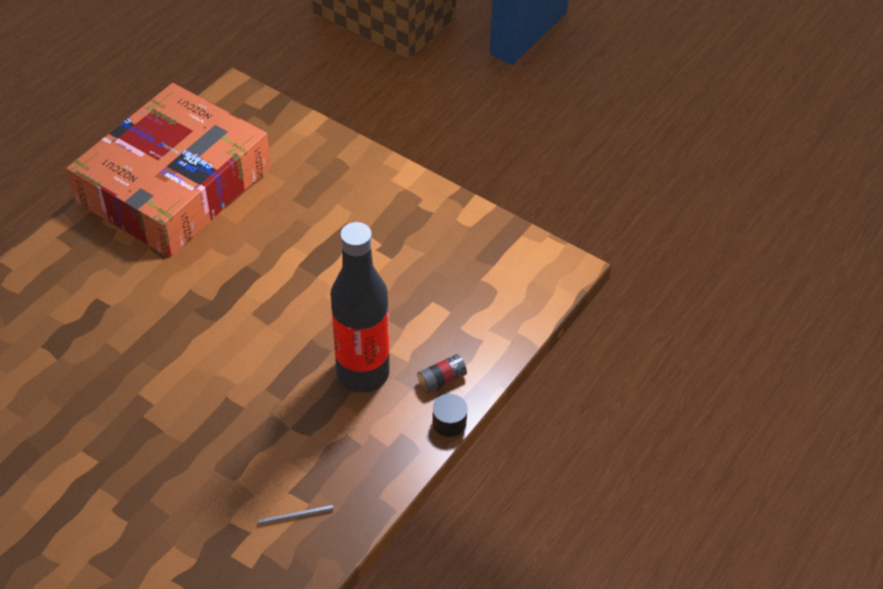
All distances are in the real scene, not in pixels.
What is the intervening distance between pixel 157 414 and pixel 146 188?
0.960ft

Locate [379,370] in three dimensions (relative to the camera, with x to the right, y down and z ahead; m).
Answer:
(-0.068, 0.083, 1.479)

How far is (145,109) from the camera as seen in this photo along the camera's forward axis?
1694 millimetres

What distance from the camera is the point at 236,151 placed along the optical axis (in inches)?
64.96

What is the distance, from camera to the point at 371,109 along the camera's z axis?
308.0cm

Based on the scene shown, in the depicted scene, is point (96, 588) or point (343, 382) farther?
point (343, 382)

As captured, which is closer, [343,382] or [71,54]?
[343,382]

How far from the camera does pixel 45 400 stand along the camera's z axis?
148.6 centimetres

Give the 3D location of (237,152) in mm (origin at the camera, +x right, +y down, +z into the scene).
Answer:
(-249, -174, 1649)

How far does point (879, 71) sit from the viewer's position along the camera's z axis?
318.8 cm

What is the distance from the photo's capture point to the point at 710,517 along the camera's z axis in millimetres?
2420

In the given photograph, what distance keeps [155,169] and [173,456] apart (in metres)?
0.377

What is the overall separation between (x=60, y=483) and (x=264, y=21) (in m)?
2.040

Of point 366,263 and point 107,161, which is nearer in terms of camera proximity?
point 366,263

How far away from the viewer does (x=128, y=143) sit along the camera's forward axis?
1656 mm

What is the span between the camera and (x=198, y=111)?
5.555 feet

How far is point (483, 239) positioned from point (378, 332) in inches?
10.63
